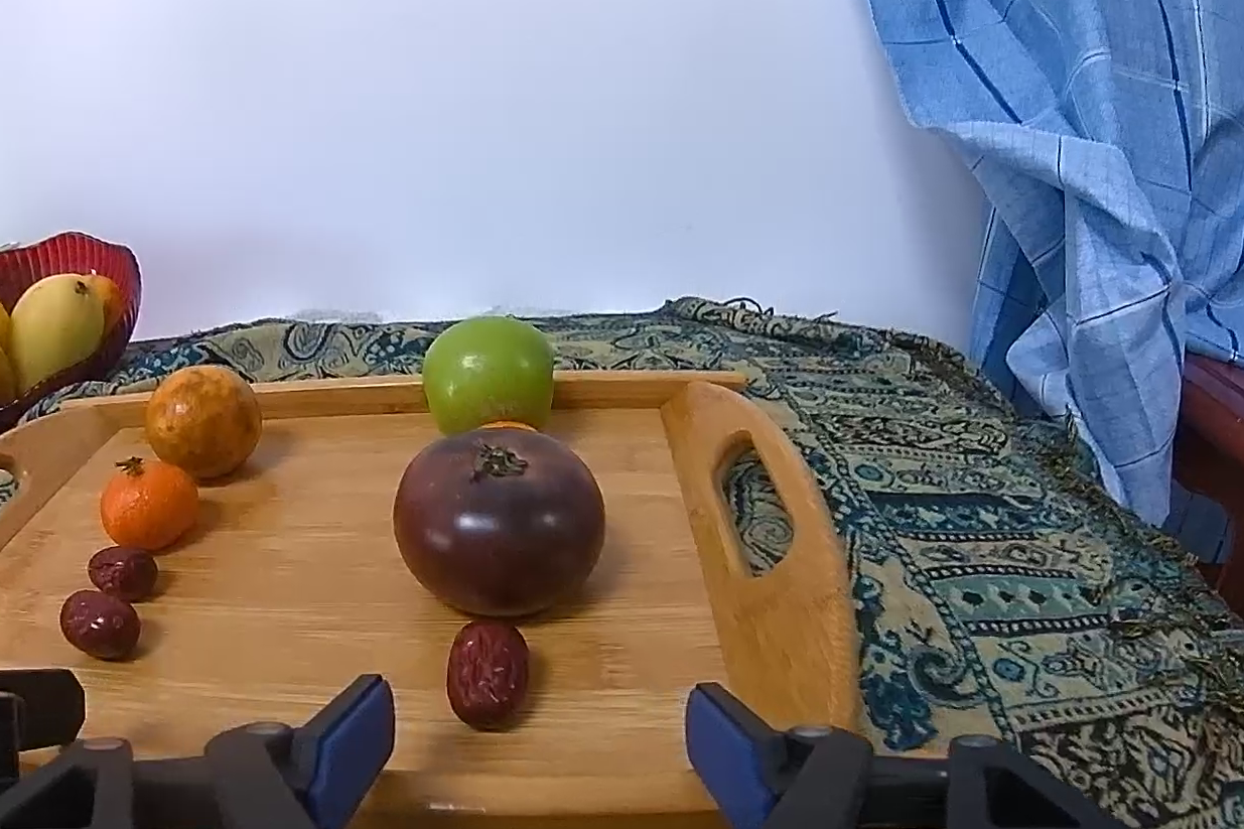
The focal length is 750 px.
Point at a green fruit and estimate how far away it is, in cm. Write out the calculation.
Pixel: (488, 374)
Endpoints: (421, 377), (554, 370)
Size in pixels = √((554 - 421)² + (377 - 370)²) = 133 px
Real size ≈ 5.7 cm
Depth = focal length × real size / size in pixels = 750 × 5.7 / 133 = 32.1 cm
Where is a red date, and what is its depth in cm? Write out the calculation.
Pixel: (488, 660)
Endpoints: (482, 730), (493, 622)
Size in pixels = √((493 - 482)² + (730 - 622)²) = 109 px
Real size ≈ 2.9 cm
Depth = focal length × real size / size in pixels = 750 × 2.9 / 109 = 20.0 cm
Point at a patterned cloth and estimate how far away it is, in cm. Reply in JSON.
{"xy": [1003, 513], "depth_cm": 29.9}
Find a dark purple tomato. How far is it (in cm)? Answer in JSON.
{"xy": [499, 524], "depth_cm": 21.3}
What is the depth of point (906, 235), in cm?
63.1
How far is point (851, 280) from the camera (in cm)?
65.7
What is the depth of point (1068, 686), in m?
0.204
